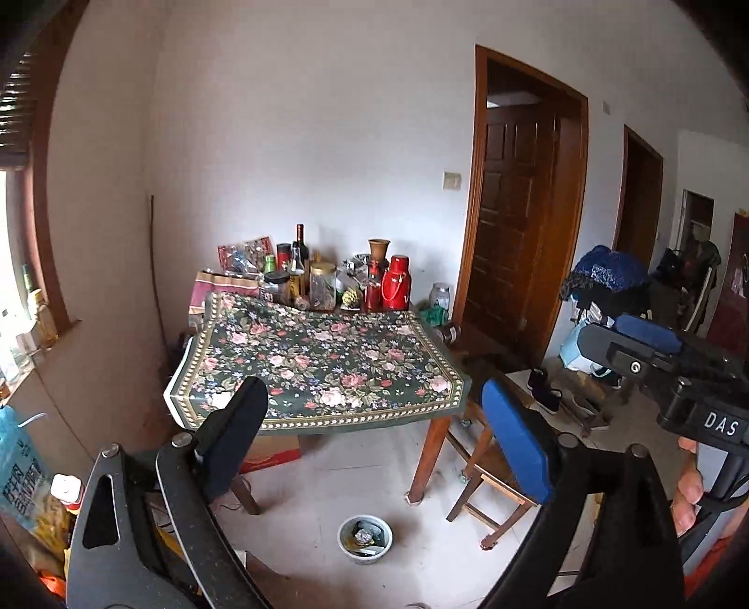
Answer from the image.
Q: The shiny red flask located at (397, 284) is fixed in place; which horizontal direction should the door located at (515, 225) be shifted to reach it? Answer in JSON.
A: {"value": "left"}
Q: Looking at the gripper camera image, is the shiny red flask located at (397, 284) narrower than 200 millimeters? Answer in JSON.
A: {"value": true}
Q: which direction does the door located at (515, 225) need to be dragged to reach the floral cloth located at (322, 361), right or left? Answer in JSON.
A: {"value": "left"}
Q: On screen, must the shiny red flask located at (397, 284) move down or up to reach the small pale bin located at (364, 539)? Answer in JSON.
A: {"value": "down"}
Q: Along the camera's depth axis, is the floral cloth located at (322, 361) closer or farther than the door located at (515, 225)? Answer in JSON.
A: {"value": "closer"}
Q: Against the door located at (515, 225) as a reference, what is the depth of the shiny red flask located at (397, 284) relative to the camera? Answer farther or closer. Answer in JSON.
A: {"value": "closer"}
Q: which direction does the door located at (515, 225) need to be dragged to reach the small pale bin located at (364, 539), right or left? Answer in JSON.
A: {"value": "left"}
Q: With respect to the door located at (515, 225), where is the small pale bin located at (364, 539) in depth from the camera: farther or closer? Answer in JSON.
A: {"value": "closer"}
